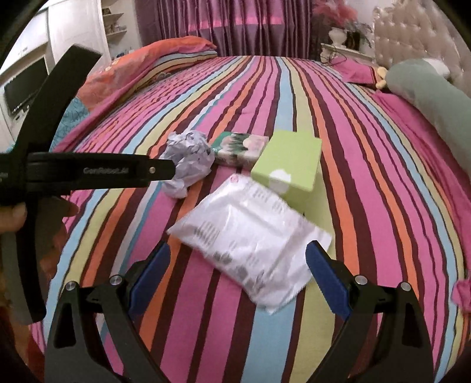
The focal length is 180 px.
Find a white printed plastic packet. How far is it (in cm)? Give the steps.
Pixel: (243, 228)
Edges: (224, 272), (283, 200)
Size in the image = √((283 − 224)² + (272 − 200)²) = 93 px
Actual size ≈ 7.4 cm
Distance = focal length × actual size ÷ size in the image = 180 × 7.4 ÷ 93 = 14.3 cm
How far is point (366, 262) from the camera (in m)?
0.14
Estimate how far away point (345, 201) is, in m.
0.18
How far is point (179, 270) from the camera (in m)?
0.15
